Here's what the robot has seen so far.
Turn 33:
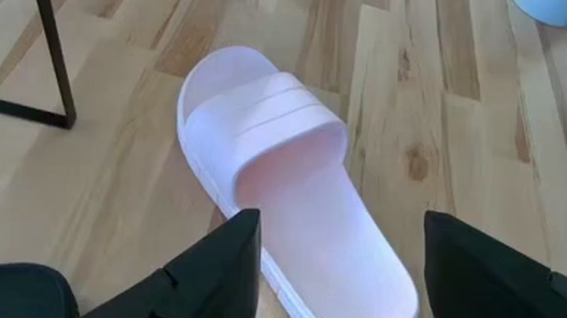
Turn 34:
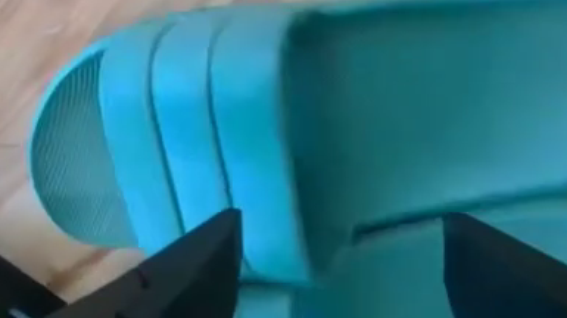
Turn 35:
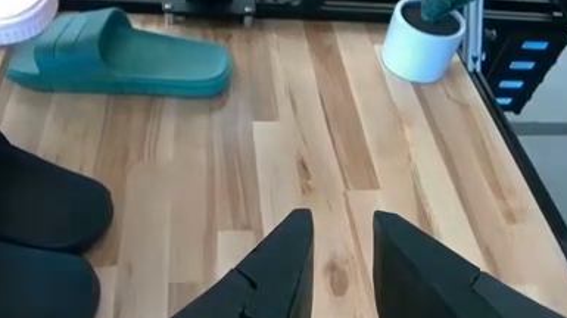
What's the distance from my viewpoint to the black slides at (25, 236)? Approx. 411 mm.
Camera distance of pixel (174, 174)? Approx. 504 mm.
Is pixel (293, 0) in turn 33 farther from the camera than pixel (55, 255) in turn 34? Yep.
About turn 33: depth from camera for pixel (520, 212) Approx. 394 mm.
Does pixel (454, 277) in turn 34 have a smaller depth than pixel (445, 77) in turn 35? Yep.
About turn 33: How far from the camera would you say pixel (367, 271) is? Approx. 318 mm.
